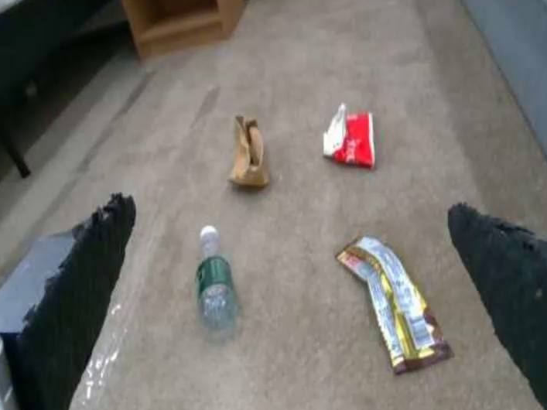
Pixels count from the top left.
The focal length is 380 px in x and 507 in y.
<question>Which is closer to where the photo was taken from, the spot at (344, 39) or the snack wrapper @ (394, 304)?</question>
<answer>The snack wrapper @ (394, 304) is closest.</answer>
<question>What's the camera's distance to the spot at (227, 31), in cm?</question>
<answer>I'd say 149 centimeters.</answer>
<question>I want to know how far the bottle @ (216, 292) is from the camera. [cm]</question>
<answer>Its depth is about 55 centimeters.</answer>
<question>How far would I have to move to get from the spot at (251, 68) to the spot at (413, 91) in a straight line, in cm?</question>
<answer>~53 centimeters</answer>
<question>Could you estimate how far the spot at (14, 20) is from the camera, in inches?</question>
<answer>That's 42 inches.</answer>
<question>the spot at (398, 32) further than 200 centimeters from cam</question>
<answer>No</answer>
